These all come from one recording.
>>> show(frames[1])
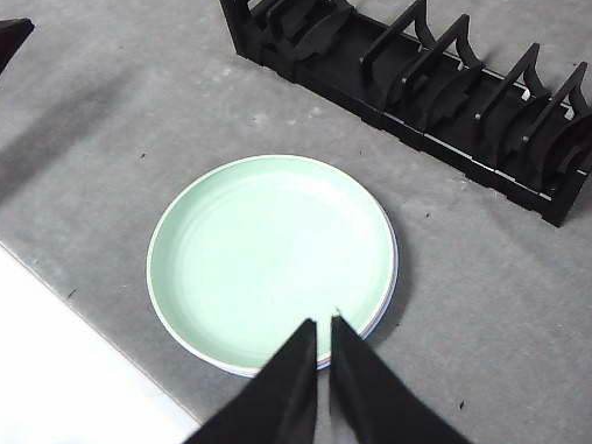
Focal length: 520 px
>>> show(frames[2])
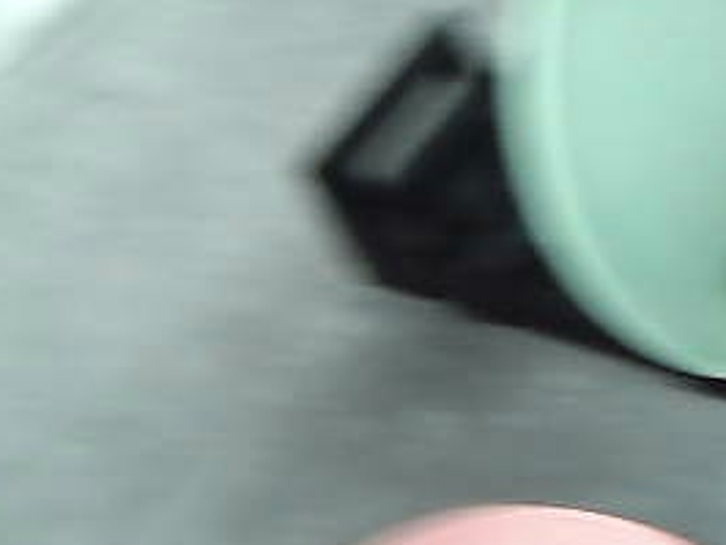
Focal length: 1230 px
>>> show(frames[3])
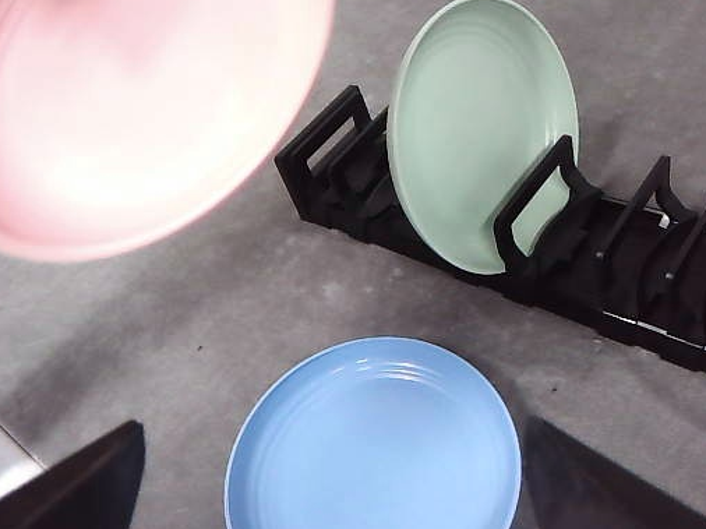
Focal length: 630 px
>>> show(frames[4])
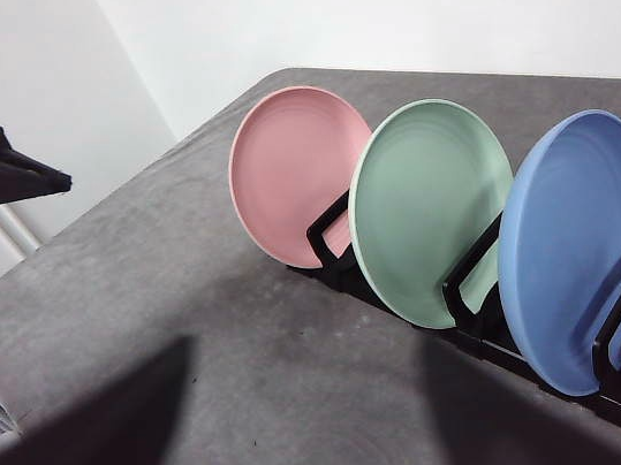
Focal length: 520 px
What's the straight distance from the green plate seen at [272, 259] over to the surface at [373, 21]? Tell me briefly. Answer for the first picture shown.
distance from the green plate seen at [272, 259] to the surface at [373, 21] is roughly 30.1 cm
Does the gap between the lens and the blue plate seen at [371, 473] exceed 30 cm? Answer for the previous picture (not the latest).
Yes.
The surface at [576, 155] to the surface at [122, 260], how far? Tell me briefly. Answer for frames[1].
Straight-line distance, the surface at [576, 155] to the surface at [122, 260]: 42.1 cm.
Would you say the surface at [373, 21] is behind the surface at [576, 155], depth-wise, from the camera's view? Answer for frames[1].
Yes.
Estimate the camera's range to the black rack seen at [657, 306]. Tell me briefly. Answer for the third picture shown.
Along the camera's viewing axis, the black rack seen at [657, 306] is 43.2 cm out.
